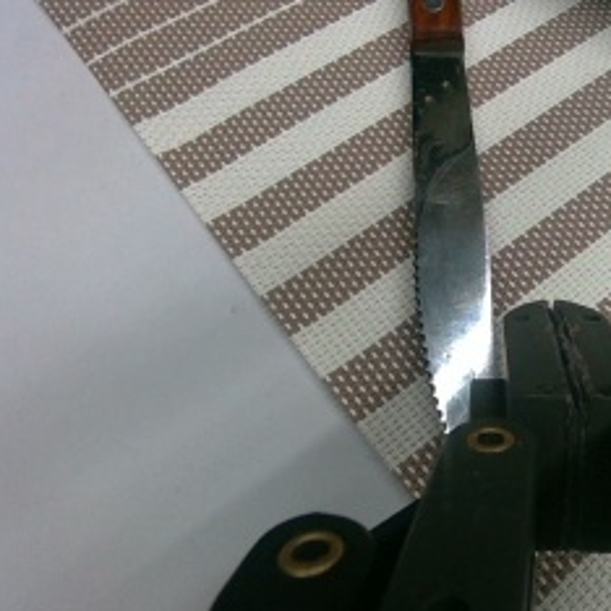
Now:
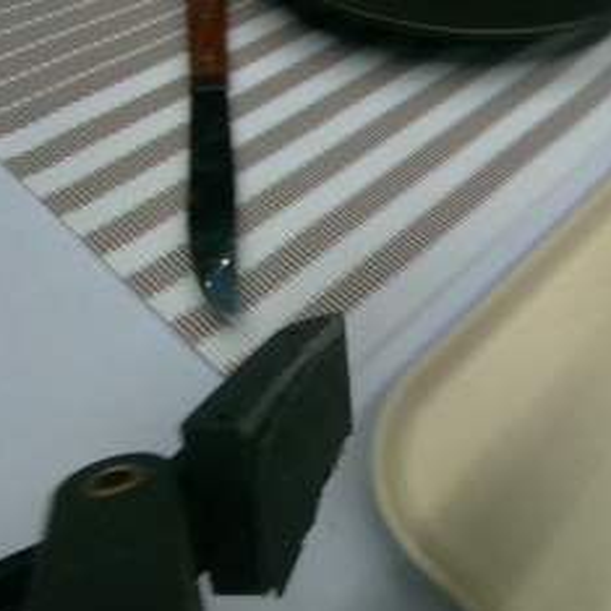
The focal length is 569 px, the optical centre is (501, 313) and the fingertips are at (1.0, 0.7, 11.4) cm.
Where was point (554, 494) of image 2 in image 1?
out of view
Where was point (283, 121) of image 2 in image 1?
[545, 114]
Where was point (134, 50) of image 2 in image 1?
out of view
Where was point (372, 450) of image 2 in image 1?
out of view
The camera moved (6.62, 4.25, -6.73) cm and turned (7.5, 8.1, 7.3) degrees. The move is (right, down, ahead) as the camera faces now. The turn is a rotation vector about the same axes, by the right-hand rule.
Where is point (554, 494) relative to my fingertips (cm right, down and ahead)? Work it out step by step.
In image 1: out of view, so can't triangulate
Depth ≈ 14.9 cm
Right of the camera = (x - centre x) * depth / focal length = (554 - 501) * 14.9 / 569 = 1.4 cm
Down from the camera = (y - centre y) * depth / focal length = (494 - 313) * 14.9 / 569 = 4.7 cm
Offset = (right, down, depth) - fingertips = (1.4, 4.7, 14.9) - (1.0, 0.7, 11.4) = (0.4, 4.0, 3.5) cm
Would closing now pinch that exact spot? no
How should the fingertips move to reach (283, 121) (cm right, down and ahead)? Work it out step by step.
In image 1: (545, 114)
Lens distortion: small
Without the rotation = (545, 114) rotated by (-7.5, -8.1, -7.3) degrees = (444, 195)
Shift in x = 444 - 283 = 161 px
Pixels from centre = 444 - 501 = -57 px
Depth = (focal length * move right - pixels from centre * move ahead) / shift = (569 * 6.62 - (-57) * (-6.73)) / 161 = (3766.78 - 383.61) / 161 = 3383.17 / 161 = 21.0 cm
Right of the camera = (x - centre x) * depth / focal length = (283 - 501) * 21.0 / 569 = -8.0 cm
Down from the camera = (y - centre y) * depth / focal length = (121 - 313) * 21.0 / 569 = -7.1 cm
Offset = (right, down, depth) - fingertips = (-8.0, -7.1, 21.0) - (1.0, 0.7, 11.4) = (-9.0, -7.8, 9.6) cm
Would closing now pinch that exact spot? no
